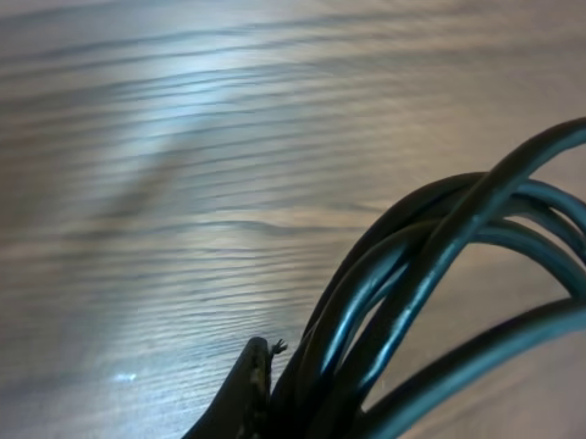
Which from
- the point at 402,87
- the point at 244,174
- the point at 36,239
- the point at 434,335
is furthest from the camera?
the point at 434,335

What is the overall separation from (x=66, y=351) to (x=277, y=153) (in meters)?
0.142

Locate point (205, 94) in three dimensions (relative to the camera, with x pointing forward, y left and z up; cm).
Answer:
(18.9, 4.1, 6.0)

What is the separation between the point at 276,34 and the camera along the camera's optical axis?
196mm

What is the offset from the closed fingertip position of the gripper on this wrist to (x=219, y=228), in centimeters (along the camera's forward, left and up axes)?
(11.1, 3.8, 2.9)

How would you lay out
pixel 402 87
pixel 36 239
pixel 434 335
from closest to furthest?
pixel 36 239
pixel 402 87
pixel 434 335

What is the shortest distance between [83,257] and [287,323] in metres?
0.116

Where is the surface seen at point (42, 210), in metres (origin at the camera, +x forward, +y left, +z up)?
(0.172, 0.109, 0.004)

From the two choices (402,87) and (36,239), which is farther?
(402,87)

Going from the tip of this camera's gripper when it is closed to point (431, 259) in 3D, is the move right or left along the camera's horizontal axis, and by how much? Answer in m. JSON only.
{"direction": "right", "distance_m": 0.027}

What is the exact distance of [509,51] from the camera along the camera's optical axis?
0.260 metres

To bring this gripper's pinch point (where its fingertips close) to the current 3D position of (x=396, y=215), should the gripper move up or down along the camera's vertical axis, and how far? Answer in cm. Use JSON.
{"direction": "up", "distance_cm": 3.5}

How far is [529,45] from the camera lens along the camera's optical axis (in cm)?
26.6

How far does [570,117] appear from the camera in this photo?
299 millimetres

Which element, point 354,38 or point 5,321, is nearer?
point 5,321

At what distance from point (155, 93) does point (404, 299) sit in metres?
0.153

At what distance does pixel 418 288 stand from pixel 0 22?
0.596 feet

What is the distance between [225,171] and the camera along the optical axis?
0.201 m

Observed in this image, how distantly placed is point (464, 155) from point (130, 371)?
0.240 m

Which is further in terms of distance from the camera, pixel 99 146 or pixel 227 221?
pixel 227 221

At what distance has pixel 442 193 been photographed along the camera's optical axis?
0.098 m

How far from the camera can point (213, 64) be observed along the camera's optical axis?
0.187 metres

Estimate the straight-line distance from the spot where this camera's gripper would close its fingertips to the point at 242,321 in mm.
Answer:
133

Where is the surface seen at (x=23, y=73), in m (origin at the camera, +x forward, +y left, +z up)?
(0.160, 0.109, 0.059)

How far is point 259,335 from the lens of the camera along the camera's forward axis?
0.229 m

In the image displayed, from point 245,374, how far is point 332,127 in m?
0.169

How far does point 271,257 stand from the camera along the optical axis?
0.729 ft
